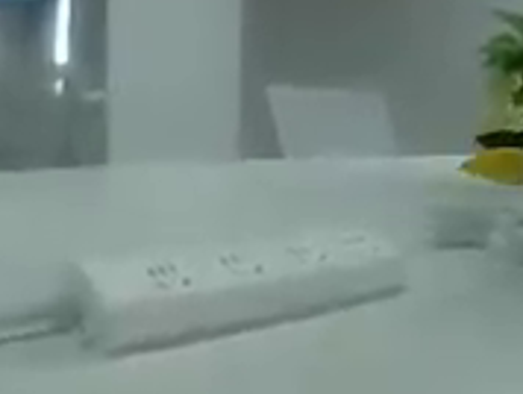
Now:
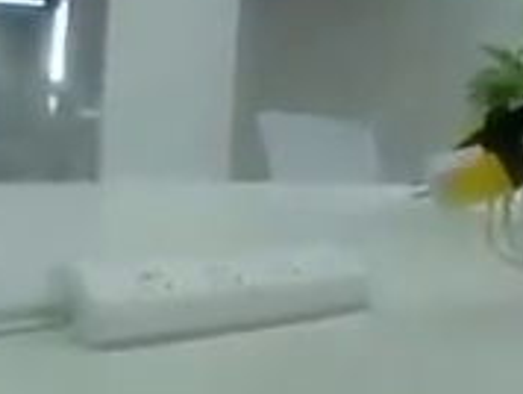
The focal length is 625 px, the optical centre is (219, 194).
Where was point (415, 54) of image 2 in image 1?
[423, 23]
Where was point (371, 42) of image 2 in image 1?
[378, 13]
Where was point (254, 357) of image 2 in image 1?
[273, 354]
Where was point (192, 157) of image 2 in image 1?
[201, 135]
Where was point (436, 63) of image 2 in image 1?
[444, 31]
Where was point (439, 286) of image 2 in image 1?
[462, 266]
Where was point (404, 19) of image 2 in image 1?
out of view
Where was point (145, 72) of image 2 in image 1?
[150, 51]
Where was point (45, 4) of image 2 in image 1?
out of view
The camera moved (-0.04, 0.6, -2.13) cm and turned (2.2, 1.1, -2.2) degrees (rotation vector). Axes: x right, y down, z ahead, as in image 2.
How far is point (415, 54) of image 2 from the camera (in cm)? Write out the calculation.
Match in image 1: (423, 23)
Lens distortion: too large to triangulate
Depth by eye ≈ 268.5 cm
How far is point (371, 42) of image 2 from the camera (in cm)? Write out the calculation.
Match in image 1: (378, 13)
Lens distortion: too large to triangulate
Depth by eye ≈ 291.7 cm
